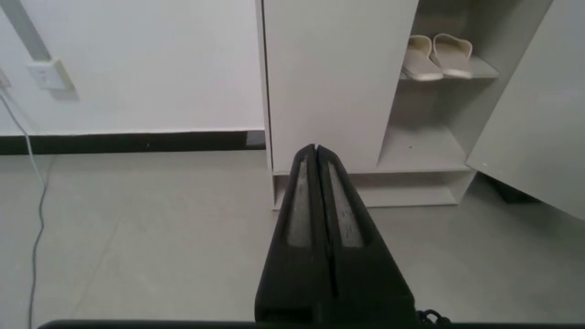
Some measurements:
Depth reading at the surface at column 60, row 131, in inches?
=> 32 in.
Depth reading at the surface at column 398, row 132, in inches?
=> 29 in.
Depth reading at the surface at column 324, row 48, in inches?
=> 18 in.
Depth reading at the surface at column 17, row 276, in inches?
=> 24 in.
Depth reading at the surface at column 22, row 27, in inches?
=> 25 in.
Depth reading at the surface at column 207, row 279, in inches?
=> 24 in.
